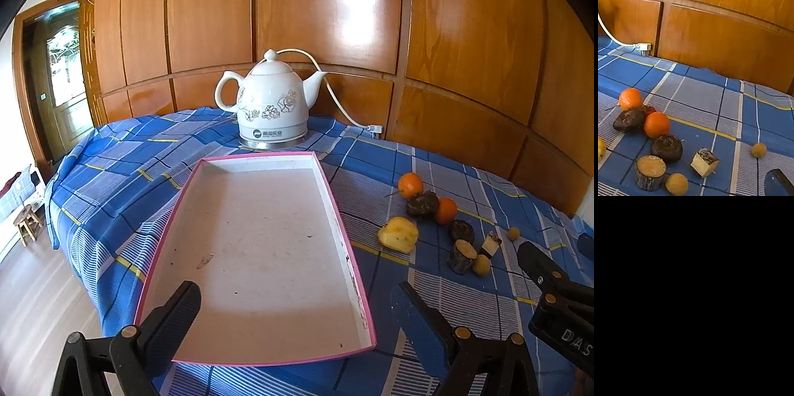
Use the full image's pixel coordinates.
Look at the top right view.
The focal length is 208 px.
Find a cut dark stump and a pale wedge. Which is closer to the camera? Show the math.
Cut dark stump: at (650, 172), depth ≈ 22.0 cm
Pale wedge: at (705, 162), depth ≈ 24.5 cm
Depths: 22.0 < 24.5
Closer: cut dark stump
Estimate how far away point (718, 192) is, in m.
0.24
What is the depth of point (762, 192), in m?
0.25
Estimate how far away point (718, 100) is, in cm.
41.3
